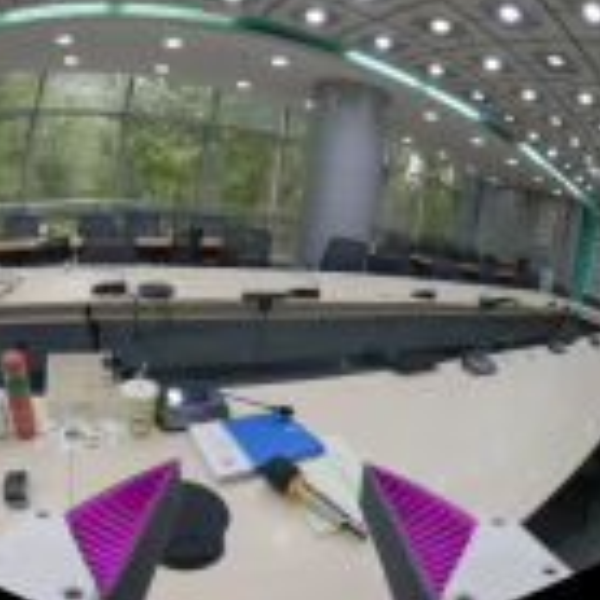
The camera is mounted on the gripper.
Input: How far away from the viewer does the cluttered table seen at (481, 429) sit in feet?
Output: 3.7
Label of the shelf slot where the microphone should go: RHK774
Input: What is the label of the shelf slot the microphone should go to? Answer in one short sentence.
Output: The microphone should go to the shelf slot labelled RHK774.
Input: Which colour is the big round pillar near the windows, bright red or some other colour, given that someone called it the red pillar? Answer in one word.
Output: Grey
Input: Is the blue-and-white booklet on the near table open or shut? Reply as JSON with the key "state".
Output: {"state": "shut"}
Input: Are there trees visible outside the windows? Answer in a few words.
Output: Yes, there are trees outside.
